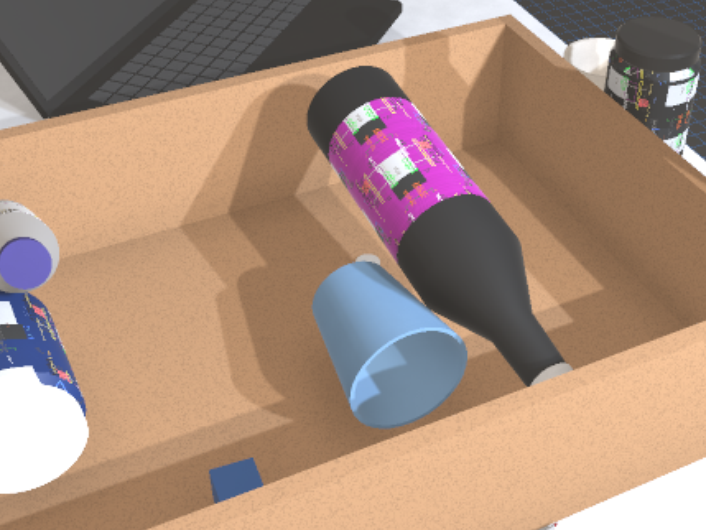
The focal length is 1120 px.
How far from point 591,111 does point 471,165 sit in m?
0.16

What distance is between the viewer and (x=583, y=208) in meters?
0.91

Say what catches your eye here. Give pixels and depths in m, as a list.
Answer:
- cup (369, 325): 0.715 m
- jar (2, 390): 0.672 m
- bottle (12, 246): 0.674 m

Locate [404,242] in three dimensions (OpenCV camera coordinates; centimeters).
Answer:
(3.4, -1.5, 73.8)

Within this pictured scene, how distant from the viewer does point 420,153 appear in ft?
2.50

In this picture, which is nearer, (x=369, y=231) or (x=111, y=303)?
(x=111, y=303)

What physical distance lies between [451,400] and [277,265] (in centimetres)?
19.5

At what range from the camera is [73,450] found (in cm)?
70.8

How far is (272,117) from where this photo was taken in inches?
35.47

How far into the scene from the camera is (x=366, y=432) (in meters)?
0.75

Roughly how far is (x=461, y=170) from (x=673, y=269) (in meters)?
0.18

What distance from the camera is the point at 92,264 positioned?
2.920 feet

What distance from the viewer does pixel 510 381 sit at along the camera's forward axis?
783mm

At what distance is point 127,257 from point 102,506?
245 millimetres

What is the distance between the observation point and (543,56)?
0.90 metres

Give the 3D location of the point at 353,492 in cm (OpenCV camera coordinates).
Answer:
(0.0, 11.8, 58.2)
